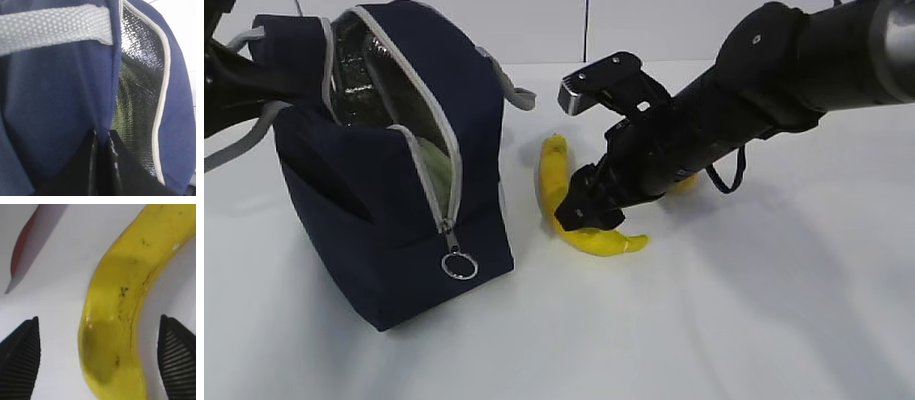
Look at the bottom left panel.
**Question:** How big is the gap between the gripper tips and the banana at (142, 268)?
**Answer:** About 4.7 cm.

